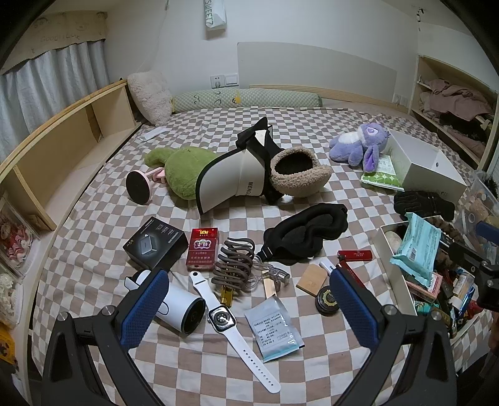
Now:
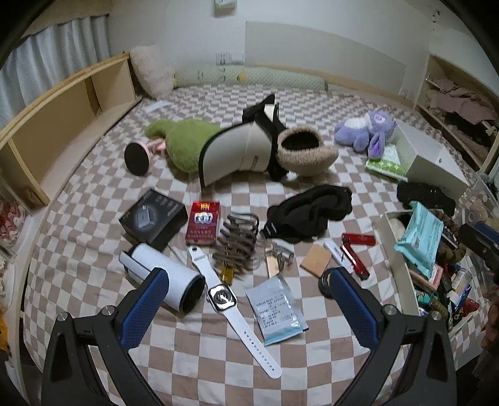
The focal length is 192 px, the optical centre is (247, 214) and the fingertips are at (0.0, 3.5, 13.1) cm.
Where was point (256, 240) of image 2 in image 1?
[252, 264]
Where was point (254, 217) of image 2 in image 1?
[249, 242]
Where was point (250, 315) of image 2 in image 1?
[249, 335]
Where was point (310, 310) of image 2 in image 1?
[307, 327]
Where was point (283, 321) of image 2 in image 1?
[280, 339]
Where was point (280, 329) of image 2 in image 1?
[277, 347]
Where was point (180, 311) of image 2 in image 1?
[182, 331]
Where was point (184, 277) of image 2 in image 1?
[185, 300]
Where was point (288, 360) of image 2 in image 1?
[287, 376]
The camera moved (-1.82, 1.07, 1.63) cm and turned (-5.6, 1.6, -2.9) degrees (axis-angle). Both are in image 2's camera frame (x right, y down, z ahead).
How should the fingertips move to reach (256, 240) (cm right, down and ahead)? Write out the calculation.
Match in image 1: (252, 264)
Lens distortion: small
Corrected for the turn = (252, 264) rotated by (5.6, -1.6, 2.9) degrees = (245, 244)
Shift in x = 245 - 256 = -11 px
Pixels from centre = 245 - 247 = -2 px
Depth = (focal length * move right - pixels from centre * move ahead) / shift = (192 * (-1.82) - (-2) * 1.63) / (-11) = (-349.44 - (-3.26)) / (-11) = -346.18 / (-11) = 31.5 cm
Right of the camera: about 1.4 cm
Down from the camera: about 4.4 cm
From the fingertips = (right, down, depth) - fingertips = (1.4, 4.4, 31.5) - (0.0, 3.5, 13.1) = (1.4, 0.9, 18.4) cm
Between the fingers? no
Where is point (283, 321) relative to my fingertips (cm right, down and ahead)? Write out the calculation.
Match in image 1: (280, 339)
Lens distortion: large, but it mostly cancels out here
Corrected for the turn = (280, 339) rotated by (5.6, -1.6, 2.9) degrees = (267, 315)
Shift in x = 267 - 283 = -16 px
Pixels from centre = 267 - 247 = 20 px
Depth = (focal length * move right - pixels from centre * move ahead) / shift = (192 * (-1.82) - 20 * 1.63) / (-16) = (-349.44 - 32.6) / (-16) = -382.04 / (-16) = 23.9 cm
Right of the camera: about 5.0 cm
Down from the camera: about 15.2 cm
From the fingertips = (right, down, depth) - fingertips = (5.0, 15.2, 23.9) - (0.0, 3.5, 13.1) = (5.0, 11.7, 10.8) cm
Between the fingers? no
